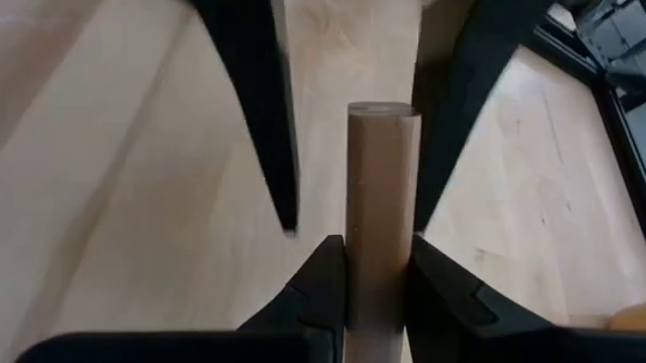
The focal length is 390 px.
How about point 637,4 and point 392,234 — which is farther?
point 637,4

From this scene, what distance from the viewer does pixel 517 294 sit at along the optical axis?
0.921 ft

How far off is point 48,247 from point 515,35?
7.38 inches

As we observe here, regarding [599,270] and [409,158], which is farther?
[599,270]

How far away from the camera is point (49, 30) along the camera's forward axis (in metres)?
0.208

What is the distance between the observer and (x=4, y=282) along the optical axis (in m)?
0.154

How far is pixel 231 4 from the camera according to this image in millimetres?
85

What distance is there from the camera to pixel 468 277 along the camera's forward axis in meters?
0.077

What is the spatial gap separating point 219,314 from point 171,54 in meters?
0.154

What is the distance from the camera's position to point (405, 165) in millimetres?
84

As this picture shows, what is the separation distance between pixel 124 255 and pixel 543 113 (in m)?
0.432

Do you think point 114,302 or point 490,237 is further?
point 490,237

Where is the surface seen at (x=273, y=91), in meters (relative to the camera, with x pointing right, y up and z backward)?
(-0.012, 0.022, -0.097)

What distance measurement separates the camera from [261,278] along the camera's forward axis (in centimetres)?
20.1

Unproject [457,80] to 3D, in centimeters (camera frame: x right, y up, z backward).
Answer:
(3.3, 2.5, -9.6)

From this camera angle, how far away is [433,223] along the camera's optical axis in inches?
10.78

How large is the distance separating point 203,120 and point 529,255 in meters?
0.265

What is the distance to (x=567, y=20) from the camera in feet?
1.823

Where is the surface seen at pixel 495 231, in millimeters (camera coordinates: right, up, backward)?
(135, -39, -301)

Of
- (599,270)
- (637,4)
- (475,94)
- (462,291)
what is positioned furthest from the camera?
(637,4)

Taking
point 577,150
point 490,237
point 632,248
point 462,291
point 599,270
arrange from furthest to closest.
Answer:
1. point 577,150
2. point 632,248
3. point 599,270
4. point 490,237
5. point 462,291

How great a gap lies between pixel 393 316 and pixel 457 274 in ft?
0.078

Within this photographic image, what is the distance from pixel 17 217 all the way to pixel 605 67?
2.108 ft
